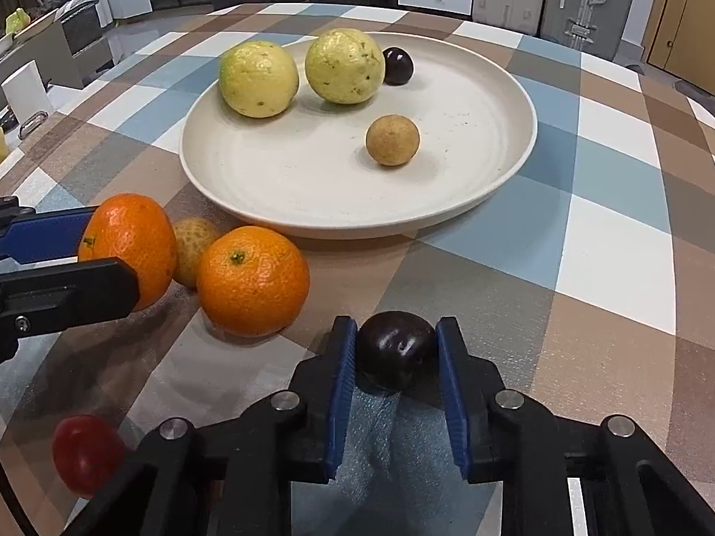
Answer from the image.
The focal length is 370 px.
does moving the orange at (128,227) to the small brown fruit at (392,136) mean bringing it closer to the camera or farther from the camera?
Farther

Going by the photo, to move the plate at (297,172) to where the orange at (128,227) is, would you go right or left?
Left

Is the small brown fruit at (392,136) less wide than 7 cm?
Yes

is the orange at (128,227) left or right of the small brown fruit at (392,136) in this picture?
Left

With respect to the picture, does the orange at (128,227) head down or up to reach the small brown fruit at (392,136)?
Up

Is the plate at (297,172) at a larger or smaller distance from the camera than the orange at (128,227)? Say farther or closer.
Farther

